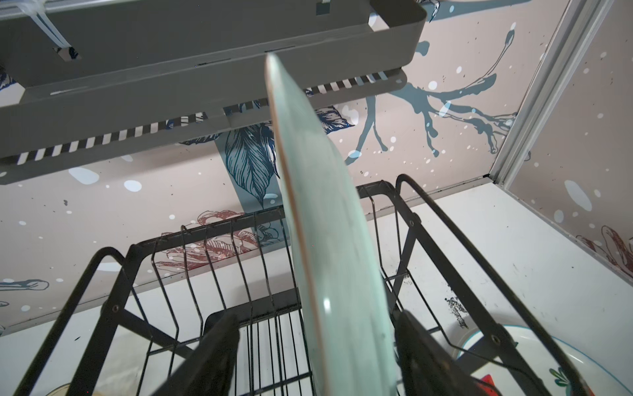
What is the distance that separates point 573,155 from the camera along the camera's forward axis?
449mm

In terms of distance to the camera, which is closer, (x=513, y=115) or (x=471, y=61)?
(x=471, y=61)

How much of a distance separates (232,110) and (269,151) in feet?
0.687

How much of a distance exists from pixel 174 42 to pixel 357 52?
0.205m

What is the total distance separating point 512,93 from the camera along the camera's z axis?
471 mm

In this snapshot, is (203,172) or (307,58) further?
(203,172)

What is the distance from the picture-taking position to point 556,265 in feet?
1.320

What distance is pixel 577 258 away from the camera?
0.406 meters

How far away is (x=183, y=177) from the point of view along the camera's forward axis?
39.4 centimetres

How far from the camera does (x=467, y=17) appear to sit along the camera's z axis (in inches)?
14.18

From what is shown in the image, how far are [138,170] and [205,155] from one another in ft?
0.349

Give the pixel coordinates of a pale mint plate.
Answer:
(325, 239)

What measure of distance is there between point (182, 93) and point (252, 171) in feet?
0.840

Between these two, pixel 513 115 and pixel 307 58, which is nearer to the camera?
pixel 307 58

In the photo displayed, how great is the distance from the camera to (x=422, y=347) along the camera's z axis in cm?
6.9

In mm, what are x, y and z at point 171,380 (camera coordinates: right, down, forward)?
(-40, 48, 61)

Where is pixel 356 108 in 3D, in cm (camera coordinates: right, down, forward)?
(7.7, -14.6, 41.1)

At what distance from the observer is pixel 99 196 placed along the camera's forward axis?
37.2 cm
